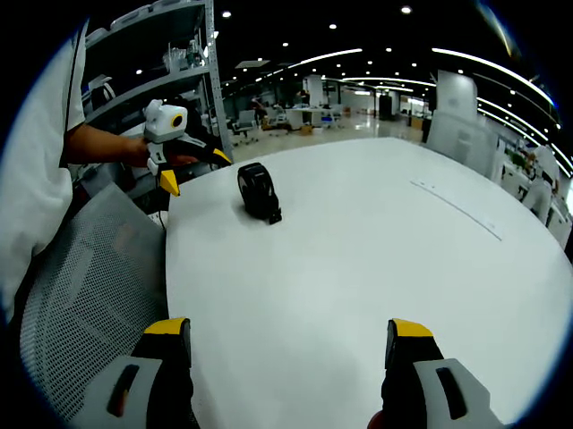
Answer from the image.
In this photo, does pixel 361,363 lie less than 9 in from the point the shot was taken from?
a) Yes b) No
a
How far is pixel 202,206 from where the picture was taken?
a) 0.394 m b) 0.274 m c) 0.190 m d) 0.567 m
a
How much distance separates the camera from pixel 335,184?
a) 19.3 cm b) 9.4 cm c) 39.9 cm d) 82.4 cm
c
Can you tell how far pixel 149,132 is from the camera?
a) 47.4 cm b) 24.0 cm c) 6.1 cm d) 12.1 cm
b
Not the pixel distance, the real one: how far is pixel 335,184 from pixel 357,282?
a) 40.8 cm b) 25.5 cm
b
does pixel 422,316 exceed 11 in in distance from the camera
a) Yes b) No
b
